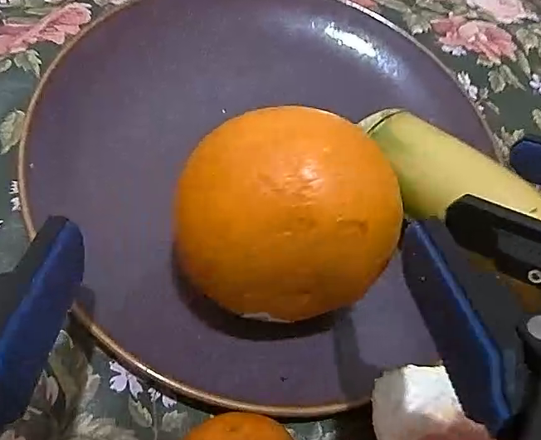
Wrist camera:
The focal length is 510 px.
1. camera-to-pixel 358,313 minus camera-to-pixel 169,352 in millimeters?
29
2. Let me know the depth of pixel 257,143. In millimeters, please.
125
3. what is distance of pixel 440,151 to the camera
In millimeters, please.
176
